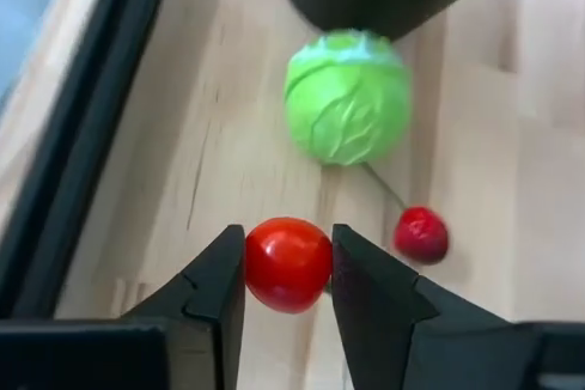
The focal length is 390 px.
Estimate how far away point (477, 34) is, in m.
0.194
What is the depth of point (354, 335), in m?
0.082
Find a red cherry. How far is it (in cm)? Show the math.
Location: (421, 239)
Edges: (398, 223), (448, 248)
Size in the image = √((448 - 398)² + (248 - 223)²) = 56 px
Physical size ≈ 2.1 cm
Distance from the camera = focal length · physical size / size in the image = 390 · 2.1 / 56 = 14.6 cm
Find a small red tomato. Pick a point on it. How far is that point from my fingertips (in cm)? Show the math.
Where the fingertips would meet: at (295, 246), depth ≈ 11.0 cm
Small red tomato: at (288, 248), depth ≈ 9.7 cm
Forward = object depth - fingertip depth = 9.7 - 11.0 = -1.3 cm
Right of the fingertips ≈ -0.3 cm
Down from the fingertips ≈ -0.2 cm
Straight-line distance = √(forward² + right² + down²) = √((-1.3)² + (-0.3)² + (-0.2)²) = 1.3 cm
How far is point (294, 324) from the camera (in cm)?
14.5
